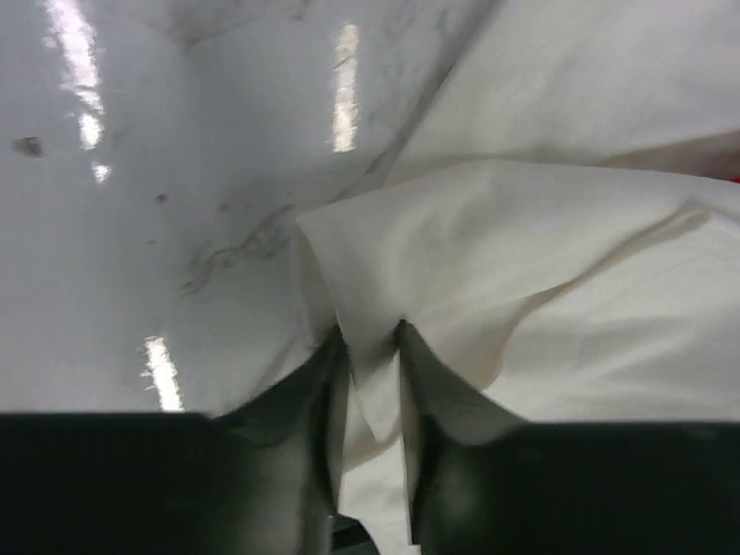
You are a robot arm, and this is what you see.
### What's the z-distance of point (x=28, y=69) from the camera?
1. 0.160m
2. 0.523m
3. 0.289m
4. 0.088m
4.

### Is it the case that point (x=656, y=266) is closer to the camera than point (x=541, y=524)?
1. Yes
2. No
2.

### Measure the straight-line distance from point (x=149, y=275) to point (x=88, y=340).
0.027m.

